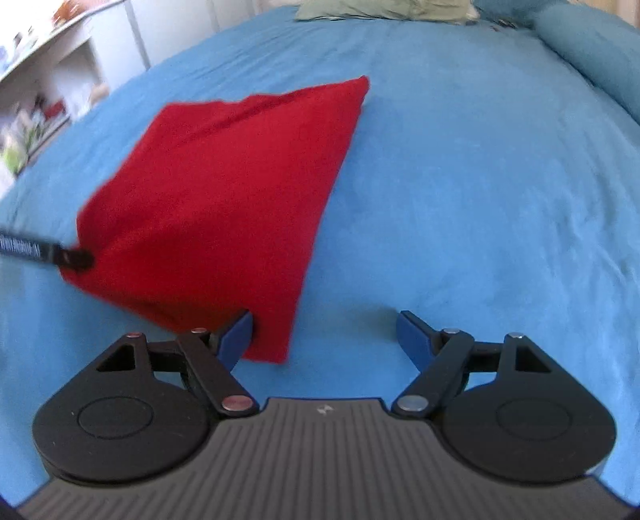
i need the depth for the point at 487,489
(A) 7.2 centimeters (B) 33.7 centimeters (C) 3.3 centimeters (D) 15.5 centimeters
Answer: C
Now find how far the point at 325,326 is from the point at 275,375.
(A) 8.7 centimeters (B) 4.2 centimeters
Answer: B
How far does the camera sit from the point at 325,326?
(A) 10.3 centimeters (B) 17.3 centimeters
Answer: B
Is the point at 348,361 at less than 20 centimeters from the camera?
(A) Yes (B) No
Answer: A
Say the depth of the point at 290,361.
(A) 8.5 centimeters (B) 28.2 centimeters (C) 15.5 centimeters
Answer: C
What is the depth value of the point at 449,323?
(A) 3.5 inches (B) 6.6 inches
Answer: B
